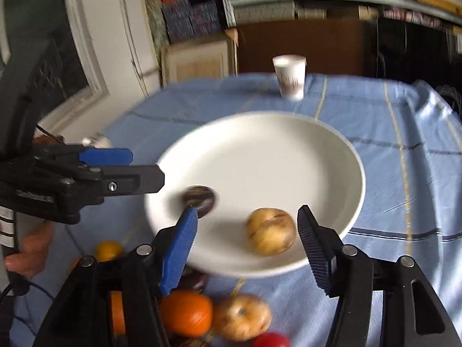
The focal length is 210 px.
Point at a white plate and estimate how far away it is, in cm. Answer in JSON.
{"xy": [281, 142], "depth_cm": 31.0}
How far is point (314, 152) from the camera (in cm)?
27.8
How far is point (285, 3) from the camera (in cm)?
100.6
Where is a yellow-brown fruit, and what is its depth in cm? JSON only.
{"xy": [271, 231], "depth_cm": 16.1}
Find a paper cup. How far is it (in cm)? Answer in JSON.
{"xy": [289, 81], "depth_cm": 41.9}
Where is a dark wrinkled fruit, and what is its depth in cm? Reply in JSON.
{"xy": [200, 198], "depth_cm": 21.7}
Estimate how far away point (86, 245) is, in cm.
21.1
